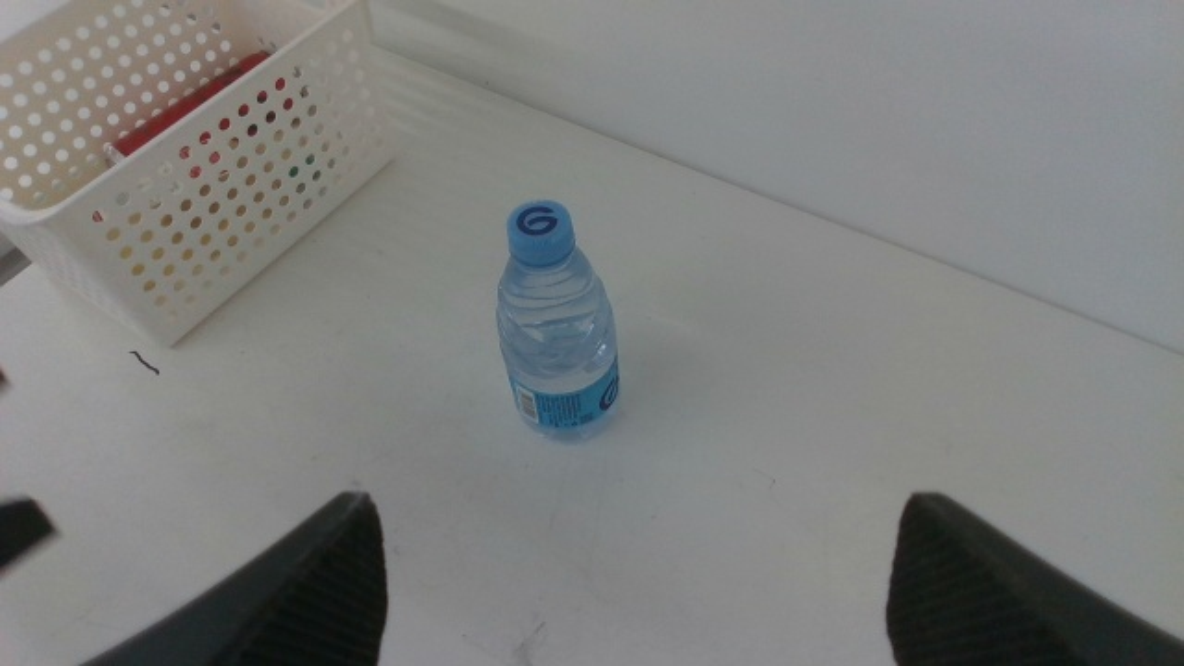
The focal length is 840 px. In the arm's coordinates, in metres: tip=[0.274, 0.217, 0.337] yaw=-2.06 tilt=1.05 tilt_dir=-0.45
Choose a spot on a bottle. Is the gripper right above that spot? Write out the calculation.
Bottle: pixel (557, 326)
Where the gripper would land: below the picture
Error right in the picture ≈ -0.037 m
Error up in the picture ≈ 0.221 m
Picture right, in the arm's axes = (cos(yaw), sin(yaw)) = (cos(-2.06), sin(-2.06)) = (-0.470, -0.883)
Picture up, in the arm's axes = (-sin(yaw), cos(yaw)) = (0.883, -0.470)
Move = error right * picture right + error up * picture up = -0.037 * (-0.470, -0.883) + 0.221 * (0.883, -0.470) = (0.213, -0.071) m
Target = tip + move = (0.274, 0.217) + (0.213, -0.071) = (0.487, 0.146) m
Length of the move = sqrt(0.213^2 + (-0.071)^2) = 0.225 m
Lined up (within 0.02 m)? 0.225 >= 0.02, so no
